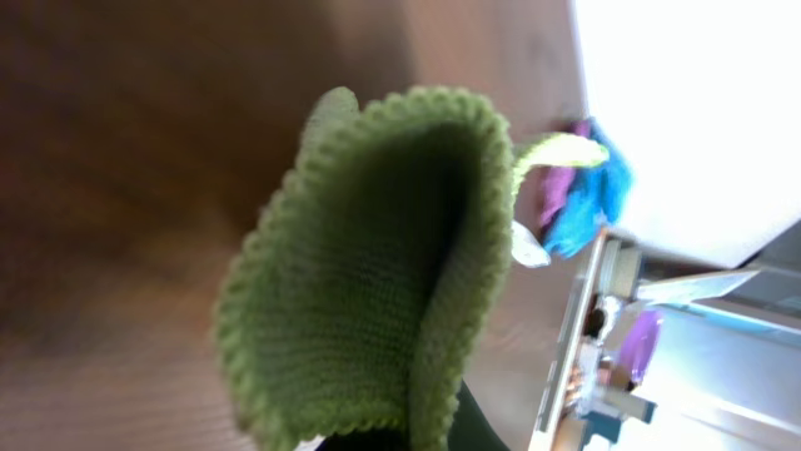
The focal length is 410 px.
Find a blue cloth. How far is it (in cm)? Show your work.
Position in the image: (602, 183)
Edge pixels: (571, 255), (614, 146)
Size in the image = √((614 − 571)² + (255 − 146)²) = 117 px
True size ≈ 14.1 cm
Distance = focal length × true size ÷ size in the image = 410 × 14.1 ÷ 117 = 49.4 cm
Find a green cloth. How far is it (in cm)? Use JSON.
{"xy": [368, 274], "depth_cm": 7.7}
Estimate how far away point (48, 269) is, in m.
0.087
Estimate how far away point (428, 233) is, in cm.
7.8
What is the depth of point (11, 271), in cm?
8.2
